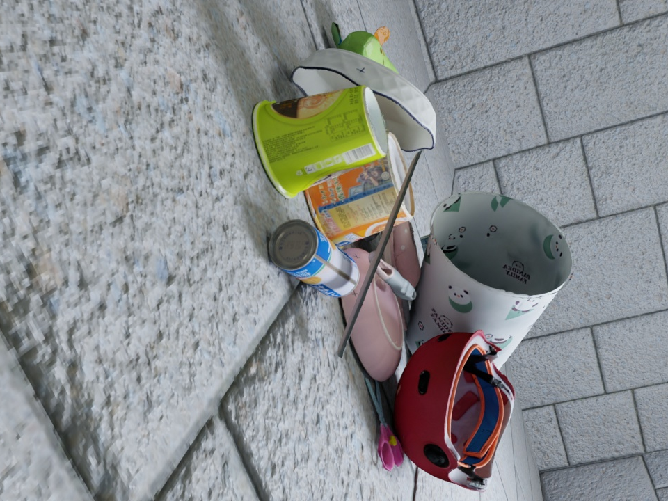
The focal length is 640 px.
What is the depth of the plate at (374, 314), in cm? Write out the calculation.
Edges: (350, 247), (388, 379)
Physical size across the view ≈ 19.2 cm
Size in pixels = √((388 − 350)² + (379 − 247)²) = 137 px
Distance = focal length × physical size / size in pixels = 640 × 19.2 / 137 = 89.7 cm
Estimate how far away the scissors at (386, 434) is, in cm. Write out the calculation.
Edges: (364, 375), (395, 467)
Physical size across the view ≈ 12.6 cm
Size in pixels = √((395 − 364)² + (467 − 375)²) = 97 px
Distance = focal length × physical size / size in pixels = 640 × 12.6 / 97 = 83.1 cm
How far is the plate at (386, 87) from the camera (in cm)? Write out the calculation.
Edges: (299, 64), (435, 142)
Physical size across the view ≈ 20.5 cm
Size in pixels = √((435 − 299)² + (142 − 64)²) = 157 px
Distance = focal length × physical size / size in pixels = 640 × 20.5 / 157 = 83.6 cm
